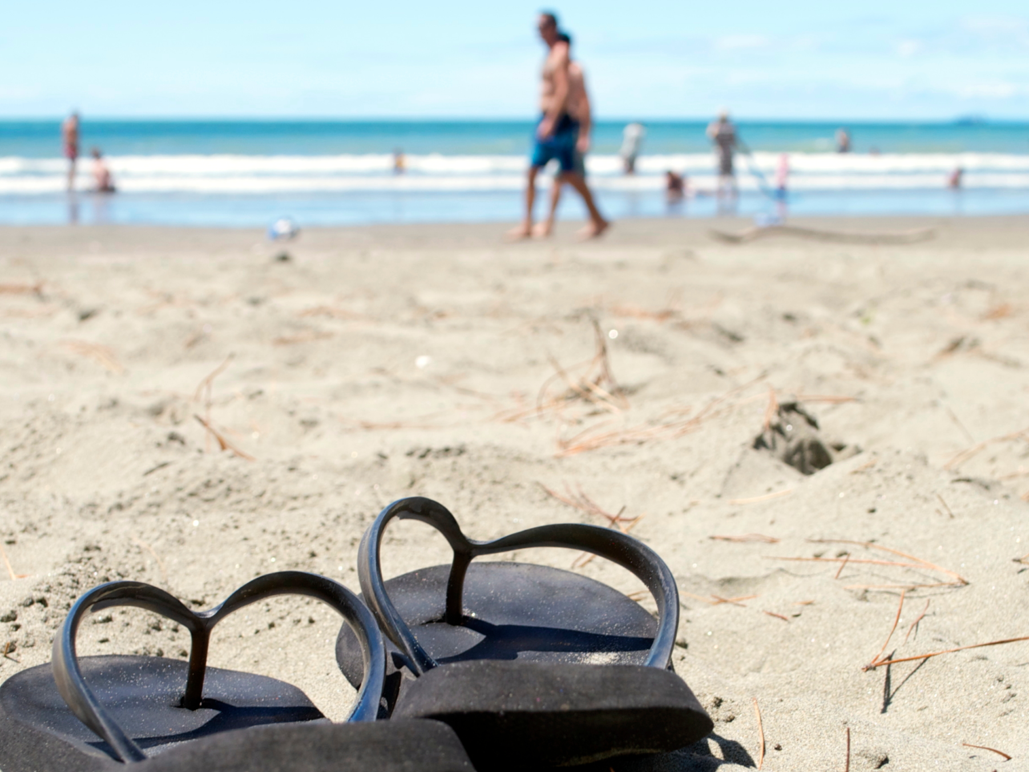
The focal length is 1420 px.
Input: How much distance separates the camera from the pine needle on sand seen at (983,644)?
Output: Around 70.8 cm.
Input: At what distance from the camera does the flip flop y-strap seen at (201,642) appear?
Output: Around 59.9 cm.
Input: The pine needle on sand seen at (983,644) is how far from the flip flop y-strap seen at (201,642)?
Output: Around 37.9 cm.
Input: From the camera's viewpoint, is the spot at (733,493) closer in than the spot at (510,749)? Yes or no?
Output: No.
